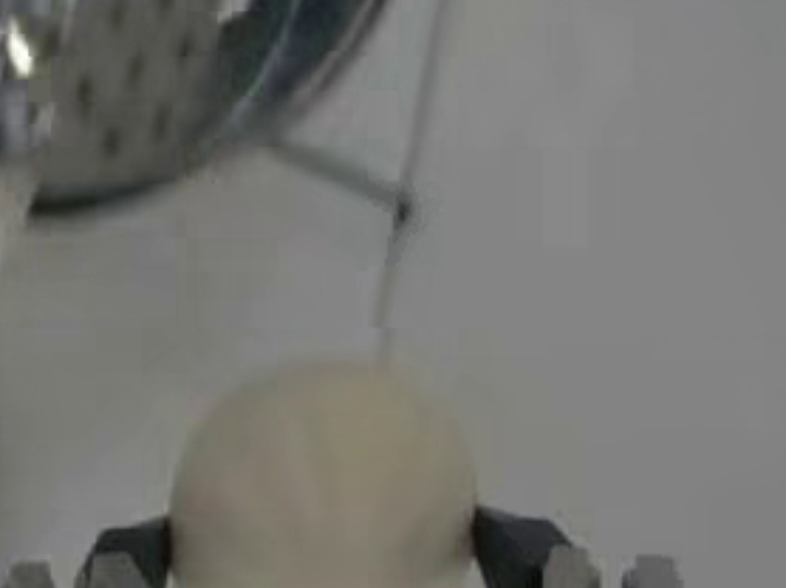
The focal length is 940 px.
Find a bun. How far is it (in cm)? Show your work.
Pixel: (326, 484)
Edge pixels: (170, 494), (475, 488)
Size in the image = sqrt((475 - 170)**2 + (494 - 488)**2) = 305 px
True size ~ 7.5 cm
Depth = focal length * true size / size in the image = 940 * 7.5 / 305 = 23.1 cm
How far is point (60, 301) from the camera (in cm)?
49.6
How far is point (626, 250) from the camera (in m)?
0.631
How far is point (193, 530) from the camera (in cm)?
22.4
